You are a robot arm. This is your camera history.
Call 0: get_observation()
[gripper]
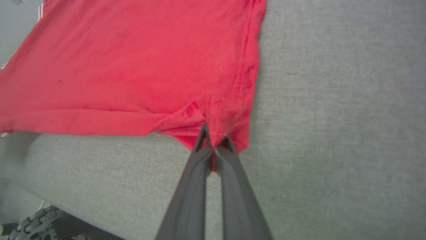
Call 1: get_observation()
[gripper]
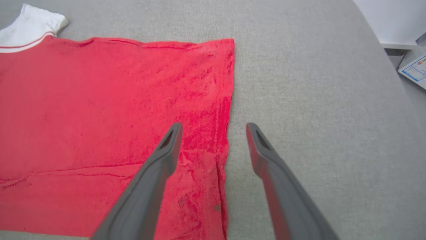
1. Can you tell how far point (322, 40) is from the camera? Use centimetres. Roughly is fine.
about 24 cm
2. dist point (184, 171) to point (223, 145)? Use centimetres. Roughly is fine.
about 5 cm
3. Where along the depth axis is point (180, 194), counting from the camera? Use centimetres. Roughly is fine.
about 16 cm
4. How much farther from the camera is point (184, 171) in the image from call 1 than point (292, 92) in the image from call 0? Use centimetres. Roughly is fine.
3 cm
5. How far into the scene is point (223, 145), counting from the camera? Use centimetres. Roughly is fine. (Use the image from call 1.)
about 18 cm
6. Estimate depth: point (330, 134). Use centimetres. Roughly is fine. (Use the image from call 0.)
about 12 cm
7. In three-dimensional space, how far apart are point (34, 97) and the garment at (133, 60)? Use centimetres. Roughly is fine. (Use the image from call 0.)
about 16 cm
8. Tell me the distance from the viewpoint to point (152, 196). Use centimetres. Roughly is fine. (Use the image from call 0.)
about 14 cm
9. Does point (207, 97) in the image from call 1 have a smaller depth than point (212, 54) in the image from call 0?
no
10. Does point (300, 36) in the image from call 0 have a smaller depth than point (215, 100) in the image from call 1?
yes
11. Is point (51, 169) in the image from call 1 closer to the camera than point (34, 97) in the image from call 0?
yes
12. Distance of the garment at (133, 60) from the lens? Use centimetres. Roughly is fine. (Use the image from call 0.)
about 18 cm
